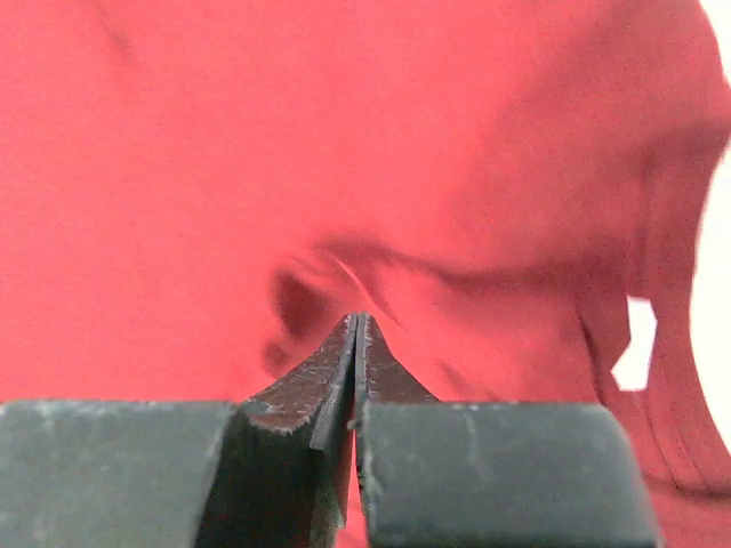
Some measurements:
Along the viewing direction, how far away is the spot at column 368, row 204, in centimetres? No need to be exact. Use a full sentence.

The distance between the lens and the spot at column 368, row 204 is 21 centimetres.

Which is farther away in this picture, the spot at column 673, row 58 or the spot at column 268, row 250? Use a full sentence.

Of the spot at column 673, row 58 and the spot at column 268, row 250, the camera is farther from the spot at column 268, row 250.

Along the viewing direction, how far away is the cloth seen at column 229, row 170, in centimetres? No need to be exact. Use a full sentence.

The cloth seen at column 229, row 170 is at a depth of 22 centimetres.

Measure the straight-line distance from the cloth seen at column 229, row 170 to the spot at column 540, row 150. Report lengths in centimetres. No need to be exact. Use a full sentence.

In the real scene, the cloth seen at column 229, row 170 and the spot at column 540, row 150 are separated by 15 centimetres, point to point.

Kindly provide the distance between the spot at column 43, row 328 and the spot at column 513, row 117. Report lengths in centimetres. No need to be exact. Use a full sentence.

The direct distance between the spot at column 43, row 328 and the spot at column 513, row 117 works out to 28 centimetres.

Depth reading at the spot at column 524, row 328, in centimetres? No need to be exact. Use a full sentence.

The estimated depth of the spot at column 524, row 328 from the camera is 21 centimetres.

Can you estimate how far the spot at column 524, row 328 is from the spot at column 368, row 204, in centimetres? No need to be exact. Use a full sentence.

Measured in 3D, the distance from the spot at column 368, row 204 to the spot at column 524, row 328 is 9 centimetres.

